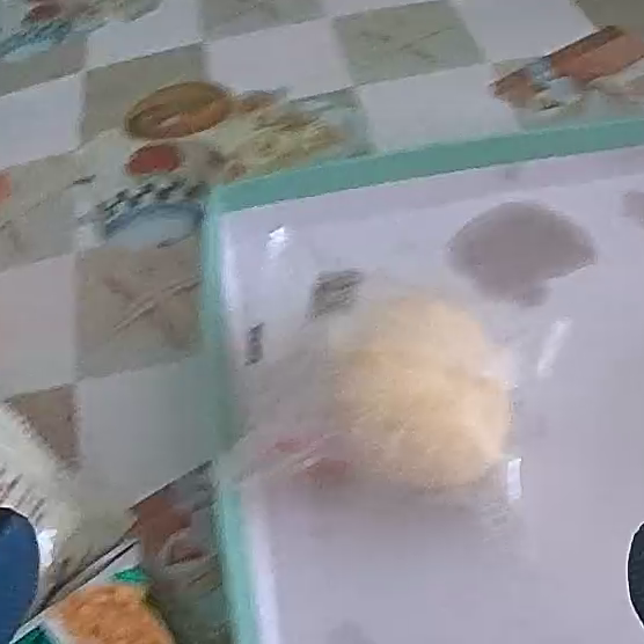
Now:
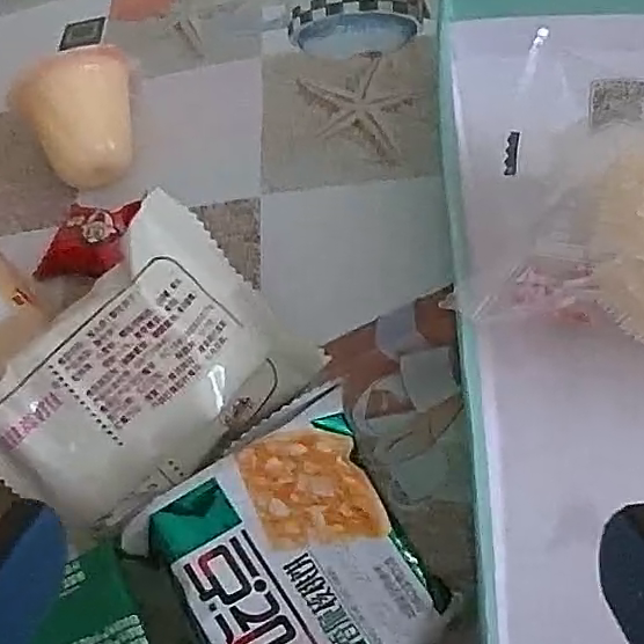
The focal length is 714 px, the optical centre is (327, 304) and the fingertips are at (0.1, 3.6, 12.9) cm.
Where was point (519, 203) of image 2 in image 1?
[260, 387]
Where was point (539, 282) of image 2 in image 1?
[274, 455]
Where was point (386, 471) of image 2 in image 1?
[184, 608]
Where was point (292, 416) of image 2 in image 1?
[100, 570]
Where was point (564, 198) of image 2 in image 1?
[290, 384]
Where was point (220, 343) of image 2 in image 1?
[41, 516]
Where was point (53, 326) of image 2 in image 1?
out of view
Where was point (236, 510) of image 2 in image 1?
out of view
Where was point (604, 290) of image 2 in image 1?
[334, 454]
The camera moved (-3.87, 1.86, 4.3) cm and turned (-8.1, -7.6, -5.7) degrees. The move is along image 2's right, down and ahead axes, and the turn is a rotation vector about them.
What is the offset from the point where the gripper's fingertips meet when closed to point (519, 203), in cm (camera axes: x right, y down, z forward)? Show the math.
In image 1: (260, 387)
Lens distortion: small
Corrected for the turn = (260, 387) rotated by (8.1, 7.6, 5.7) degrees = (352, 283)
Shift in x = 352 - 519 = -167 px
Pixels from centre = 352 - 327 = 25 px
Depth = (focal length * move right - pixels from centre * move ahead) / shift = (714 * (-3.87) - 25 * 4.3) / (-167) = (-2763.18 - 107.5) / (-167) = -2870.68 / (-167) = 17.2 cm
Right of the camera: about 4.8 cm
Down from the camera: about -2.5 cm
Offset = (right, down, depth) - fingertips = (4.8, -2.5, 17.2) - (0.1, 3.6, 12.9) = (4.7, -6.1, 4.3) cm
Between the fingers? no
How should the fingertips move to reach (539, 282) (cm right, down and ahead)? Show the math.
In image 1: (274, 455)
Lens distortion: small
Corrected for the turn = (274, 455) rotated by (8.1, 7.6, 5.7) degrees = (359, 351)
Shift in x = 359 - 539 = -180 px
Pixels from centre = 359 - 327 = 32 px
Depth = (focal length * move right - pixels from centre * move ahead) / shift = (714 * (-3.87) - 32 * 4.3) / (-180) = (-2763.18 - 137.6) / (-180) = -2900.78 / (-180) = 16.1 cm
Right of the camera = (x - centre x) * depth / focal length = (539 - 327) * 16.1 / 714 = 4.8 cm
Down from the camera = (y - centre y) * depth / focal length = (282 - 304) * 16.1 / 714 = -0.5 cm
Offset = (right, down, depth) - fingertips = (4.8, -0.5, 16.1) - (0.1, 3.6, 12.9) = (4.7, -4.1, 3.2) cm
Between the fingers? no
